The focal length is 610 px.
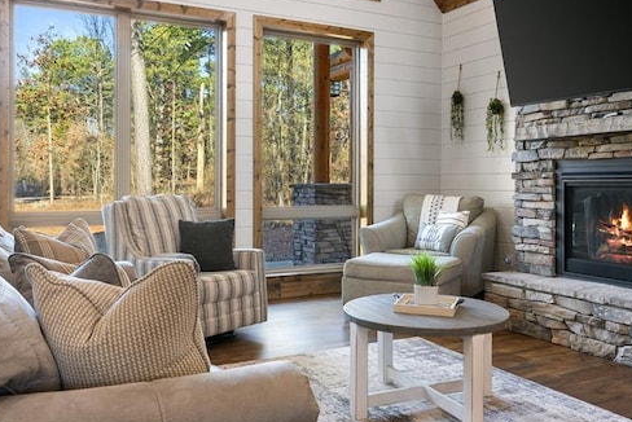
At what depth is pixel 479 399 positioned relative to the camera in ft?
8.09

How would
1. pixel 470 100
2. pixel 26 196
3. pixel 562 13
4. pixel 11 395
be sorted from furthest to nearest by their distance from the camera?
pixel 470 100 > pixel 26 196 > pixel 562 13 > pixel 11 395

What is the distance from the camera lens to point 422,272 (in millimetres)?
2686

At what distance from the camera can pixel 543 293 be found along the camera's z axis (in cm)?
398

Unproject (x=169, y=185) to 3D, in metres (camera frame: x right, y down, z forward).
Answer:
(-1.18, -0.20, 4.91)

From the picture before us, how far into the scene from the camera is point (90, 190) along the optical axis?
4638 millimetres

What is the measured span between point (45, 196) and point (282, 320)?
1.96m

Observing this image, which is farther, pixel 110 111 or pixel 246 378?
pixel 110 111

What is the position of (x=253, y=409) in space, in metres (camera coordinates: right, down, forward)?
(-0.12, 0.37, 1.15)

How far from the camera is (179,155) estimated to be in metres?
4.94

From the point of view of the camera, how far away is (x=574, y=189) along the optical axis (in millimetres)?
4189

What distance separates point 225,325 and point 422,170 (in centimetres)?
283

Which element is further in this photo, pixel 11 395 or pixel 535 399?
pixel 535 399

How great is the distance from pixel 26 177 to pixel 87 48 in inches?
41.9

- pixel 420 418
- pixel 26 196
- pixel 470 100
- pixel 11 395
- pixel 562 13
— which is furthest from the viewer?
pixel 470 100

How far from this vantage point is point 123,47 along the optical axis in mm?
4656

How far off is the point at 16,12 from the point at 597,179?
4185 mm

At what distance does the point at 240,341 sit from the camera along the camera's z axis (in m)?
3.89

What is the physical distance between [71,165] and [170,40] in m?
1.25

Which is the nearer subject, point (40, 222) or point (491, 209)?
point (40, 222)

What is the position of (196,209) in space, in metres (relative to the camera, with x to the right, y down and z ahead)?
(-0.97, -0.02, 4.98)

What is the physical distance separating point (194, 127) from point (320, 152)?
1194 millimetres

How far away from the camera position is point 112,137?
4.68 metres
